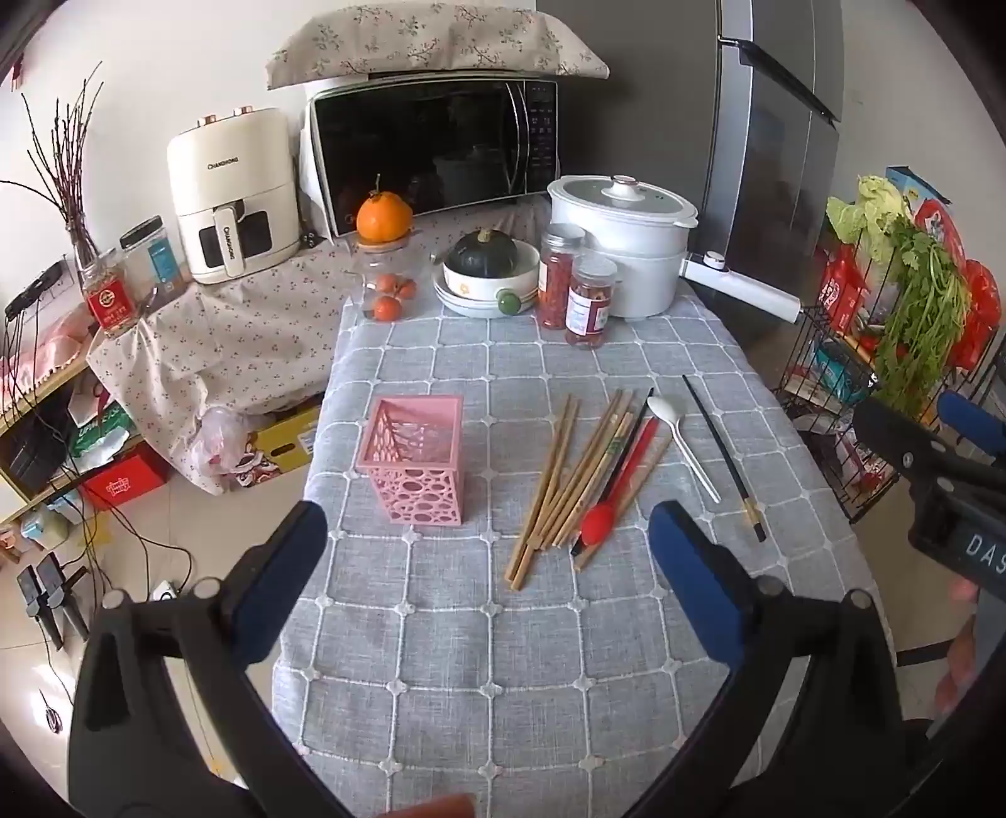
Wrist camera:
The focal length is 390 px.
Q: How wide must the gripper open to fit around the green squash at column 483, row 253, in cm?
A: Something like 9.5 centimetres.
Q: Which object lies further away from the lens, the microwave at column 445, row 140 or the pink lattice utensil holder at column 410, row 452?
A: The microwave.
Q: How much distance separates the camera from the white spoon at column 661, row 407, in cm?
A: Approximately 41.5 centimetres.
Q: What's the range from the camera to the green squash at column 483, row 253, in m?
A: I'd say 0.524 metres.
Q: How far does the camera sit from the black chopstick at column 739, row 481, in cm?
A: The black chopstick at column 739, row 481 sits about 33.9 centimetres away.
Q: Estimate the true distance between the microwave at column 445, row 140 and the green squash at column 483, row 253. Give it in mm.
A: About 230 millimetres, straight-line.
